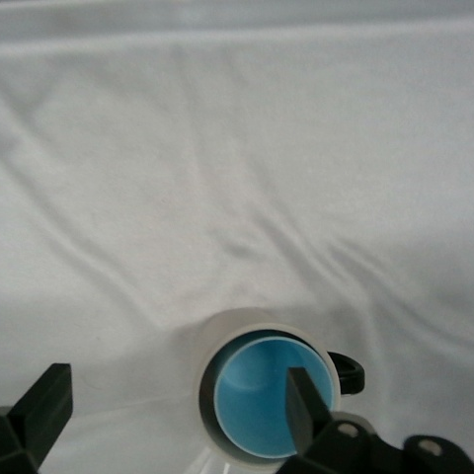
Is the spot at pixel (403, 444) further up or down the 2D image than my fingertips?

Down.

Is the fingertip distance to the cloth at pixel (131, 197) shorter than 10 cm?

Nope.

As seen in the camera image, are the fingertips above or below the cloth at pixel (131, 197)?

Below.

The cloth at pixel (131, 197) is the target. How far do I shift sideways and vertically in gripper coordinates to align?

Left: 5.0 cm, up: 8.4 cm.

